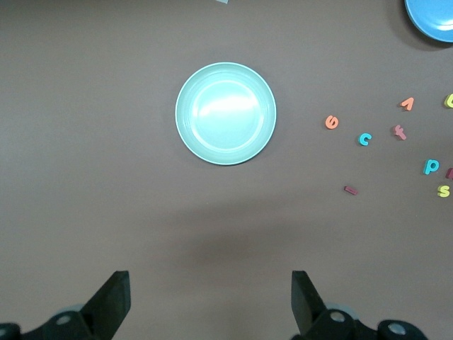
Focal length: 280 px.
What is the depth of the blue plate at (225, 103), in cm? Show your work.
Real size ≈ 19.8 cm
Edges: (225, 62), (225, 164)
Apparent size = 164 − 62 = 102 px
Depth = focal length × real size / apparent size = 280 × 19.8 / 102 = 54.4 cm
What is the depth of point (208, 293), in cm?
60.4
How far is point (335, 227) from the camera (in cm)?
58.8
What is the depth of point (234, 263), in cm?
59.6
